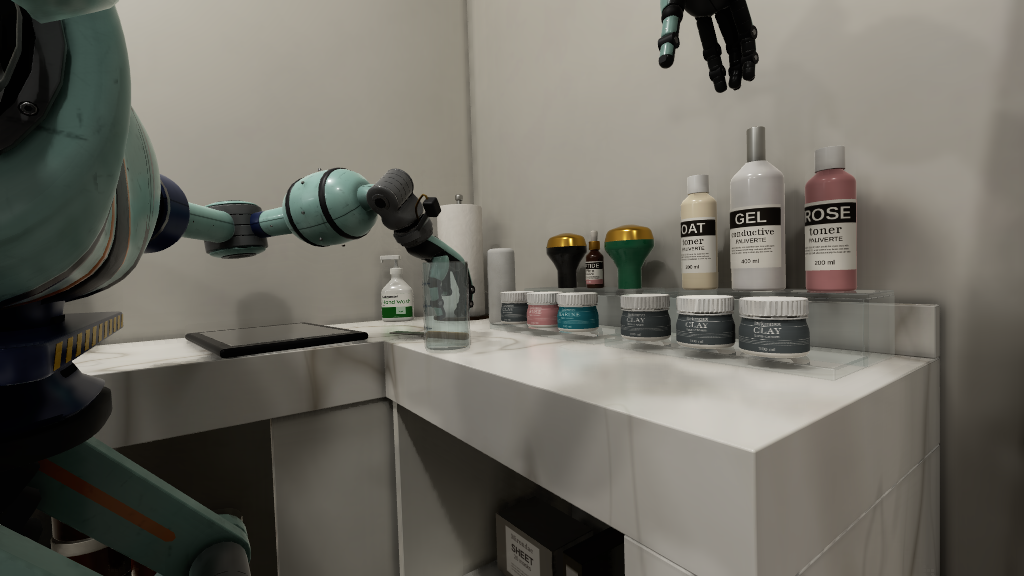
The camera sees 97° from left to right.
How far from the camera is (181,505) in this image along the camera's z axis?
15.47 inches

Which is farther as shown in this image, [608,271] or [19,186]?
[608,271]

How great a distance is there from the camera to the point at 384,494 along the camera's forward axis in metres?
0.81

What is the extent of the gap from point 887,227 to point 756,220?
0.15 m

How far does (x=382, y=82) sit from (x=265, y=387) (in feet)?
2.75

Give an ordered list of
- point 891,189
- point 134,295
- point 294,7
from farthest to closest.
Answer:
point 294,7 > point 134,295 > point 891,189

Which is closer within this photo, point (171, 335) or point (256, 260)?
point (171, 335)

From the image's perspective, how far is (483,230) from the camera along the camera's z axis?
129.8 cm

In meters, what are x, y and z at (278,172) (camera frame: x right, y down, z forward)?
(-0.534, -0.264, 1.034)

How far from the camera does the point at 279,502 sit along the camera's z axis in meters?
0.71

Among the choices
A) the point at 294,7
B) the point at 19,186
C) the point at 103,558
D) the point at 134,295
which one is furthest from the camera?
the point at 294,7

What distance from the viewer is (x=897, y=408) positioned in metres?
0.43

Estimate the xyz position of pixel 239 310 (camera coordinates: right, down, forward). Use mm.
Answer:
(-598, 49, 992)

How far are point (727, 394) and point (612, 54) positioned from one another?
29.01 inches

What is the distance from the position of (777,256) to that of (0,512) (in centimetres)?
72.0

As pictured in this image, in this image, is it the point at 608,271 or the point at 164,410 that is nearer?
the point at 164,410

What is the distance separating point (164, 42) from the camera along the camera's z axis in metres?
0.91

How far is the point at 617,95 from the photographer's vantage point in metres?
0.88

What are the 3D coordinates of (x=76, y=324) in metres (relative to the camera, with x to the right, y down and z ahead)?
(-0.271, 0.023, 0.281)

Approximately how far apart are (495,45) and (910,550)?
126.3 centimetres

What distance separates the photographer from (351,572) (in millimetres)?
773

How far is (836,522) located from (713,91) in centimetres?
62.3

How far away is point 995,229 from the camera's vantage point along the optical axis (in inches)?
18.75
